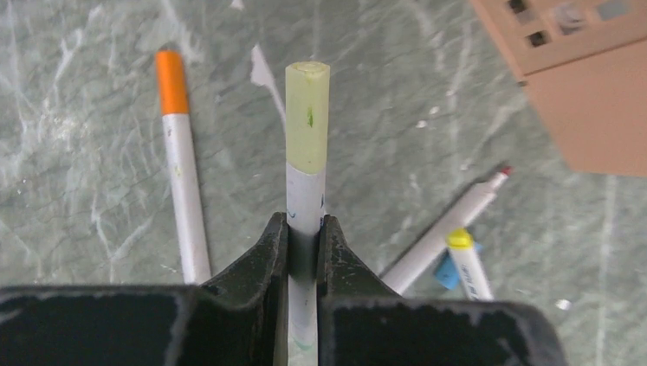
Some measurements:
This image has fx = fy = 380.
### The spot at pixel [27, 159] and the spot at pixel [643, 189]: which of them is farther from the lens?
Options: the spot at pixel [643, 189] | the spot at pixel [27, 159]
the spot at pixel [643, 189]

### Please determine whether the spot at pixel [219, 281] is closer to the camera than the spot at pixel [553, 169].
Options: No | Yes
Yes

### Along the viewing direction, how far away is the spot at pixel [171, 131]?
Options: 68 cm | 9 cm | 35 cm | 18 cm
18 cm

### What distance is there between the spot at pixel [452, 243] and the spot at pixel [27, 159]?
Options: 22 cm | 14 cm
22 cm

